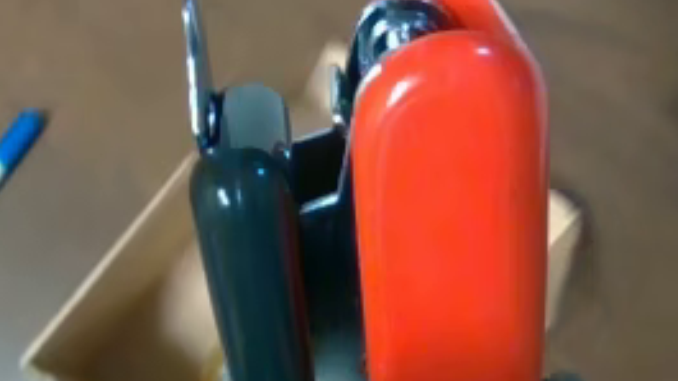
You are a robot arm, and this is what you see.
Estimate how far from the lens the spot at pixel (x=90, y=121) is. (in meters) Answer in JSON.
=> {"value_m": 0.550}
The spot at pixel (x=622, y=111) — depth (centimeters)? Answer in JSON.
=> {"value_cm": 56.7}
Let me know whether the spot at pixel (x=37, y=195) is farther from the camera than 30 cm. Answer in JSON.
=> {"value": true}
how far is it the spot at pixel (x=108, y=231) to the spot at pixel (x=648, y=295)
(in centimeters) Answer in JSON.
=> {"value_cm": 34.9}
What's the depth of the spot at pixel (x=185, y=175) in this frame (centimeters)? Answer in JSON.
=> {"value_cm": 45.0}
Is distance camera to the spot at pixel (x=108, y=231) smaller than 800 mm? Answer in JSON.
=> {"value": true}
